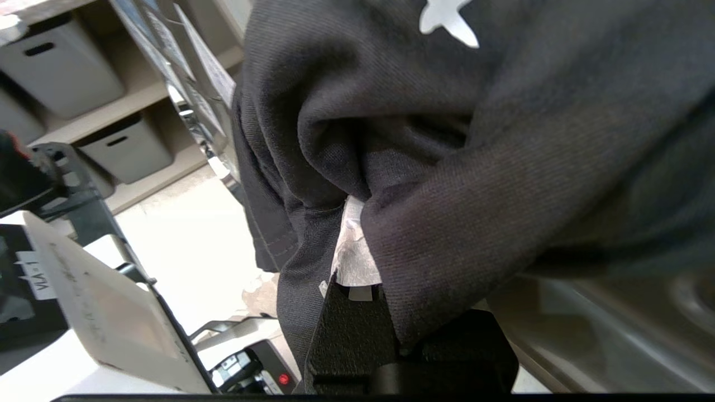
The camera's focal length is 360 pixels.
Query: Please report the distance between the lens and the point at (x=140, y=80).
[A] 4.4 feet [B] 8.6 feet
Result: [A] 4.4 feet
